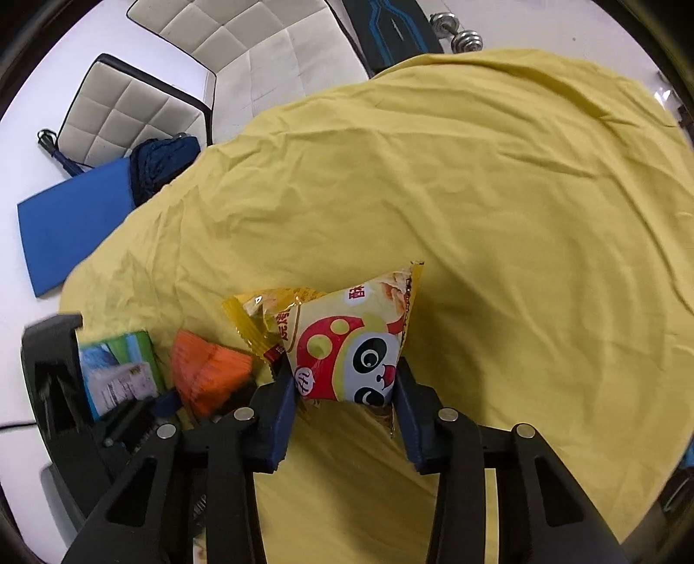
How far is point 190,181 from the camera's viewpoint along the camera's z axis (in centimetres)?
16.6

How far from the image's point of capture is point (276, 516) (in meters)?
0.197

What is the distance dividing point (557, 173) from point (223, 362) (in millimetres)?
220

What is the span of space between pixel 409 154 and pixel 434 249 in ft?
0.159

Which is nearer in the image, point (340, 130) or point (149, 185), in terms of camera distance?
point (340, 130)

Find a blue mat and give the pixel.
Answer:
(70,221)

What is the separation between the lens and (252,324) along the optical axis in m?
0.111

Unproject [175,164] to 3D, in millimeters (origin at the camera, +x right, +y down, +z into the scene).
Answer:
(-456, -352, 552)

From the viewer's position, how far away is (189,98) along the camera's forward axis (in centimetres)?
50.7

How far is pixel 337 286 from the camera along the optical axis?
0.138 m

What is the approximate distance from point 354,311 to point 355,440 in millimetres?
102

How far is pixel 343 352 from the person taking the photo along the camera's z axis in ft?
0.314

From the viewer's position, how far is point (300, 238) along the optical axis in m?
0.141

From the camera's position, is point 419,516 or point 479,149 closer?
point 479,149

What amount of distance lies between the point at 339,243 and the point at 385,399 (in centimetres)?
7.8

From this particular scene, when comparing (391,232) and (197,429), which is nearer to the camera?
(197,429)

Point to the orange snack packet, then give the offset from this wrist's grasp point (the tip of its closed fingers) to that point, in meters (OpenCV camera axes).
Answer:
(207,373), offset (-0.092, 0.016, 0.027)

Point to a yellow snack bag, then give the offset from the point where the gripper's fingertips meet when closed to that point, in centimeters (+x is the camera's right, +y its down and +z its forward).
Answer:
[347, 342], offset (0.0, -1.9, -3.4)

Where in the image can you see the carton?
[116, 373]

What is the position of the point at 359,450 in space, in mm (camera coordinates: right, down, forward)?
(10, 100, 150)

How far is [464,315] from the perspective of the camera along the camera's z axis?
0.117 m
